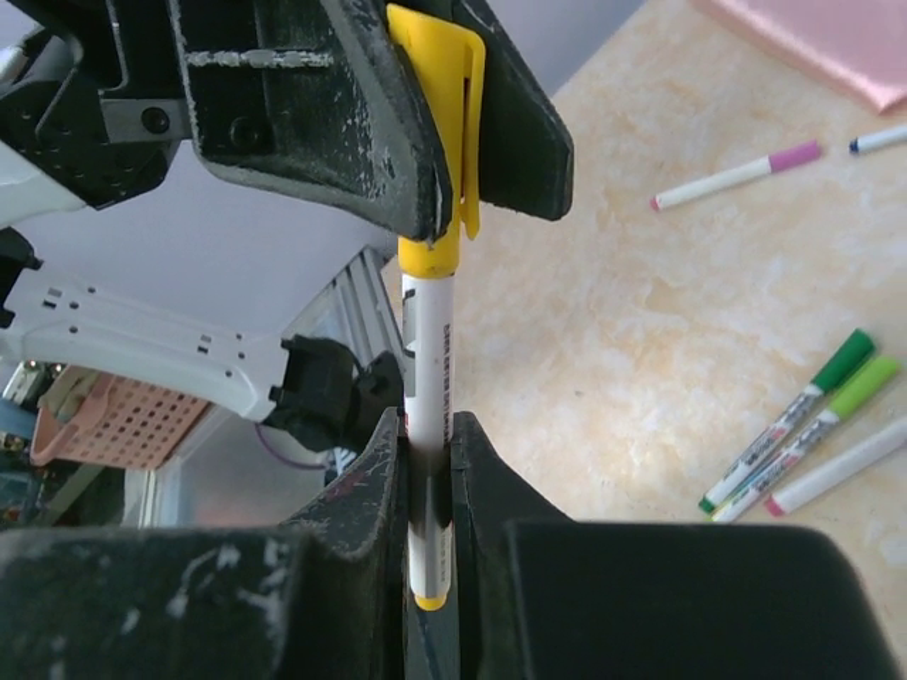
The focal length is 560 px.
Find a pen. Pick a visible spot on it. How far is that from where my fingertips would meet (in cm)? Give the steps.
Where the fingertips would meet: at (439, 420), depth ≈ 14.9 cm
Pen: at (858, 346), depth ≈ 31.9 cm
Ahead = object depth - fingertip depth = 31.9 - 14.9 = 17.0 cm
Right of the fingertips ≈ 23.9 cm
Down from the fingertips ≈ -1.9 cm
Straight-line distance = sqrt(ahead^2 + right^2 + down^2) = sqrt(17.0^2 + 23.9^2 + (-1.9)^2) = 29.4 cm
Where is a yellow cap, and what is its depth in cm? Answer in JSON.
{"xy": [445, 53], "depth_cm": 8.4}
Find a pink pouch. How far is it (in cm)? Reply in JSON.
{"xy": [848, 43], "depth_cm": 40.2}
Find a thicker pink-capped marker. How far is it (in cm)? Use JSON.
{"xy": [780, 162], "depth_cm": 40.4}
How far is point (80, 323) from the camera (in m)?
0.400
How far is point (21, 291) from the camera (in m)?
0.382
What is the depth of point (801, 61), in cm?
42.6
